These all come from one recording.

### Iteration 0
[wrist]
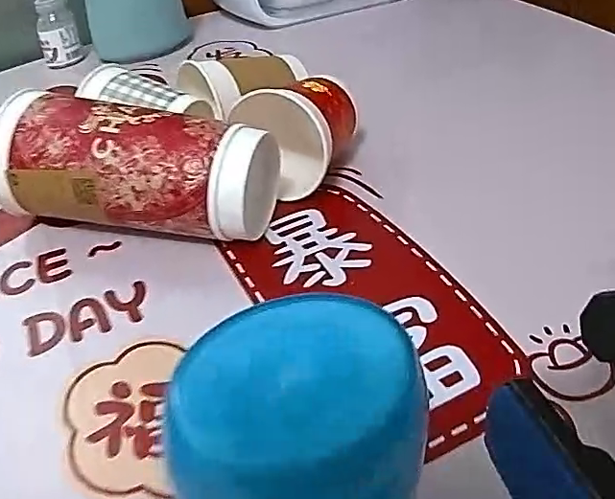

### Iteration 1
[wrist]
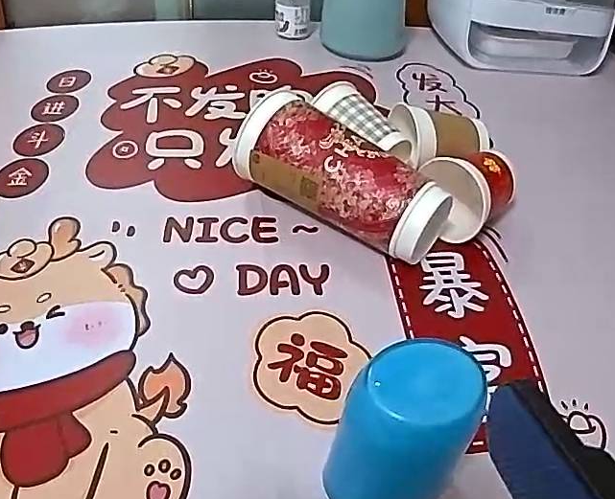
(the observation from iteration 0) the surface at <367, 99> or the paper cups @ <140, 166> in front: paper cups @ <140, 166>
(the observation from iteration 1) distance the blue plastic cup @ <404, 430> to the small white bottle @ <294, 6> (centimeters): 65.7
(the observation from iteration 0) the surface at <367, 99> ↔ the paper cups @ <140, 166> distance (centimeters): 24.5
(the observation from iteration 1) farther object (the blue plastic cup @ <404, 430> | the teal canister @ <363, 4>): teal canister
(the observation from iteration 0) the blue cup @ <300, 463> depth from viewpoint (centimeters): 11.7
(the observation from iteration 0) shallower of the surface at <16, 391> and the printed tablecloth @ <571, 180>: surface at <16, 391>
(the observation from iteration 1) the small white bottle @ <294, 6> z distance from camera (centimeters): 76.1
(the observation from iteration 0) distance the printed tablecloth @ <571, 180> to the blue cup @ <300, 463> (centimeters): 32.5
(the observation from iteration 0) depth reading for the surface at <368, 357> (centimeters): 13.5
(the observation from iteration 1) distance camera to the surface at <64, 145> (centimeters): 56.1
